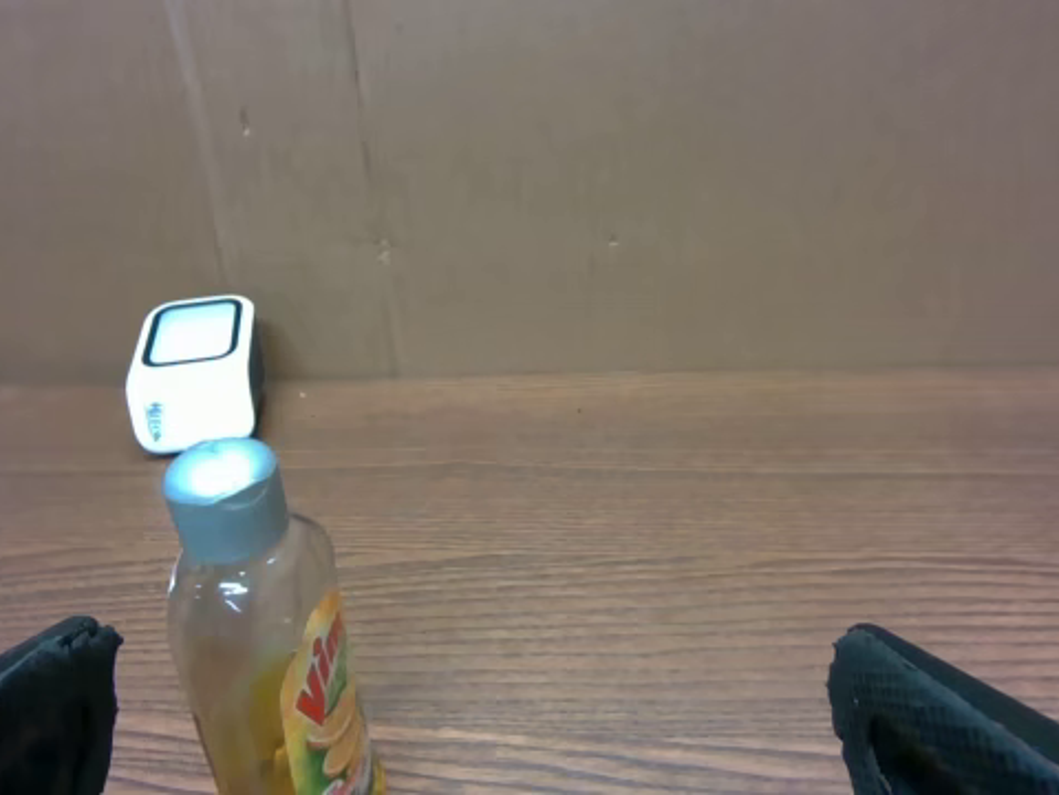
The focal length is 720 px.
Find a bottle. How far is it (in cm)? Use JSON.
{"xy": [259, 639], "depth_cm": 20.2}
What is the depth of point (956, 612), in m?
0.346
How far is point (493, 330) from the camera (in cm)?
63.3
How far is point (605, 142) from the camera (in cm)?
55.3
